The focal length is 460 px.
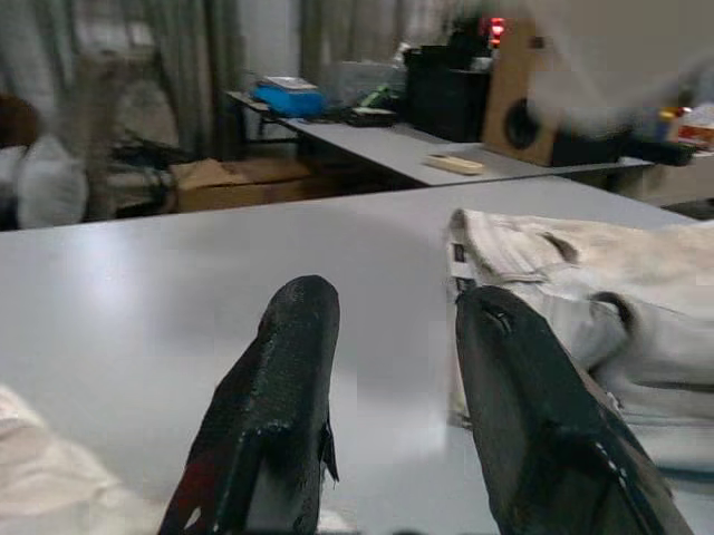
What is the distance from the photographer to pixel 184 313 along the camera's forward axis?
0.396m

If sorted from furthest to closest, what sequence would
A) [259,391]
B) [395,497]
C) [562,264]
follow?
[562,264] → [395,497] → [259,391]

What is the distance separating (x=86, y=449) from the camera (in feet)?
0.838

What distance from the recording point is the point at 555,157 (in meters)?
0.987

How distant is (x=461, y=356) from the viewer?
99 mm

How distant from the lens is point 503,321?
8.1 centimetres

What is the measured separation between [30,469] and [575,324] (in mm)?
329

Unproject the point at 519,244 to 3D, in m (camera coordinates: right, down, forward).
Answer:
(0.188, -0.029, 0.541)

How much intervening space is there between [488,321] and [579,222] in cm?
61.4

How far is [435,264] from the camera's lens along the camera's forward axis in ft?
1.698

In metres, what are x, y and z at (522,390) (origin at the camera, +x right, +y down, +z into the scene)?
(0.023, 0.018, 0.066)

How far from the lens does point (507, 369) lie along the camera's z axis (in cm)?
7.0

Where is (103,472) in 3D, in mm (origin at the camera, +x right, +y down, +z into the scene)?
(-129, 102, 226)

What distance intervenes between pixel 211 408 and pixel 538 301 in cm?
29.7

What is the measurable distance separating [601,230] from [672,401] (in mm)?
351

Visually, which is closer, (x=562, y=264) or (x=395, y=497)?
(x=395, y=497)

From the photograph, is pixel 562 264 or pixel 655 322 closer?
pixel 655 322

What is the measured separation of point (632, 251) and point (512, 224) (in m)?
0.140

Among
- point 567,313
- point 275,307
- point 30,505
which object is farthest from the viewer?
point 567,313

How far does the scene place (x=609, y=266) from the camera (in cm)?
50.3

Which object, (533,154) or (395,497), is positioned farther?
(533,154)

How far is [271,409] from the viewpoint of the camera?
2.37 inches

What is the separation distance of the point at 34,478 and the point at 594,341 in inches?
13.31
